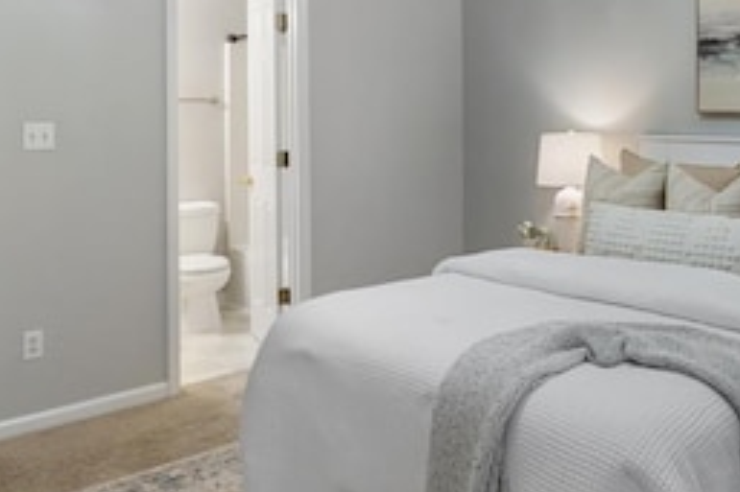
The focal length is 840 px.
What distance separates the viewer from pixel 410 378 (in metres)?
2.02

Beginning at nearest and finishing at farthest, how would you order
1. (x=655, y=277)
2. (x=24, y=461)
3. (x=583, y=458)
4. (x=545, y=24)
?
1. (x=583, y=458)
2. (x=655, y=277)
3. (x=24, y=461)
4. (x=545, y=24)

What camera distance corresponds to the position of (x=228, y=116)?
5863mm

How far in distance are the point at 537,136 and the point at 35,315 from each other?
2433mm

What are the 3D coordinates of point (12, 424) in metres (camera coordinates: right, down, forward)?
(-1.35, 0.66, 3.77)

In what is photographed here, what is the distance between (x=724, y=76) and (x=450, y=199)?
6.18ft

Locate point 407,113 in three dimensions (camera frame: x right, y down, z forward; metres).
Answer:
(0.23, -0.74, 4.64)

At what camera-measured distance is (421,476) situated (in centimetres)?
196

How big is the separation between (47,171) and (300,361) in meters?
1.84

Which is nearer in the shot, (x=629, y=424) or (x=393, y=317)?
(x=629, y=424)

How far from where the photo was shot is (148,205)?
155 inches

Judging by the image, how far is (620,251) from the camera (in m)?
2.83

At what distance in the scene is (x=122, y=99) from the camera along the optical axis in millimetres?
3811

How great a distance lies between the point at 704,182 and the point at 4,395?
2861 millimetres

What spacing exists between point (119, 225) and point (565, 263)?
6.77 ft

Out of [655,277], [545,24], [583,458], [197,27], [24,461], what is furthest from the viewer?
[197,27]

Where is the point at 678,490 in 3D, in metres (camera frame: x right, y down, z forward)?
(0.56, 0.44, 1.52)

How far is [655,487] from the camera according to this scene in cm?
151

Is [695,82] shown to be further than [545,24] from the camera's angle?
No

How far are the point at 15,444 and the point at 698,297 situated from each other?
2.73 metres

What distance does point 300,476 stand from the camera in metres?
2.37

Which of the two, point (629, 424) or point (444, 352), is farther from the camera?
point (444, 352)

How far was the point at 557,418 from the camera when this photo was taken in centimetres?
169
